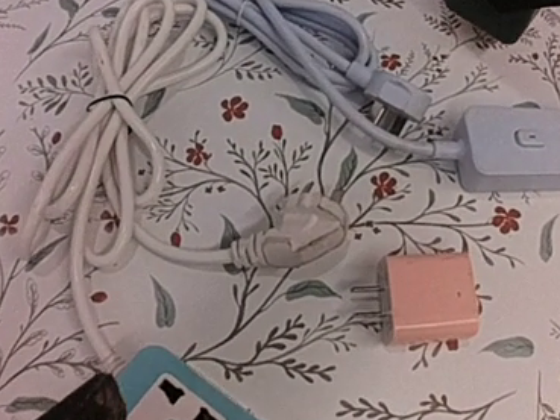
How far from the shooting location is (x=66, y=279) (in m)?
0.252

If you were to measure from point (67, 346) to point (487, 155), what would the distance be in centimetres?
23.8

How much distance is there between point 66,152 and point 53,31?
4.85 inches

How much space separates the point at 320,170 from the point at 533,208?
0.127 meters

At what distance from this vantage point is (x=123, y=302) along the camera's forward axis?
9.81 inches

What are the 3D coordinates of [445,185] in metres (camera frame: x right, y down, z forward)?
(0.093, -0.013, 0.280)

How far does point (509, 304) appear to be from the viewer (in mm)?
254

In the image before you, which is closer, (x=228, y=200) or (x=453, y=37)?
(x=228, y=200)

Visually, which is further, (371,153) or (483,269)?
(371,153)

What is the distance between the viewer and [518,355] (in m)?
0.243

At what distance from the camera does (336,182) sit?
0.279 metres

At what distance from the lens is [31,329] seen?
9.48 inches

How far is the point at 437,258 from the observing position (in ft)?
0.772

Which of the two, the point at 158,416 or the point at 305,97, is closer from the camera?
the point at 158,416

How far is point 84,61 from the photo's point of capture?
11.98 inches

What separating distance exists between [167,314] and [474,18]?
251mm

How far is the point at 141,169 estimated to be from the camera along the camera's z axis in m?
0.278

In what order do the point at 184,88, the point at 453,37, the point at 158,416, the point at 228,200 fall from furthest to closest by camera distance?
the point at 453,37
the point at 184,88
the point at 228,200
the point at 158,416

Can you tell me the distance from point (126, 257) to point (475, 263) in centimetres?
18.3

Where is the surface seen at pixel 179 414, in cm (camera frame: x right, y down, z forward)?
(-4.3, 8.5, 20.2)

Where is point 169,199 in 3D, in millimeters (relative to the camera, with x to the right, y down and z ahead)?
(-59, -5, 271)

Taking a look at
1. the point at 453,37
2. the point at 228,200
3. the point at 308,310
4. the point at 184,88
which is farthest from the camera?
the point at 453,37

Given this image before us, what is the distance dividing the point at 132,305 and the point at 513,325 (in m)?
0.195
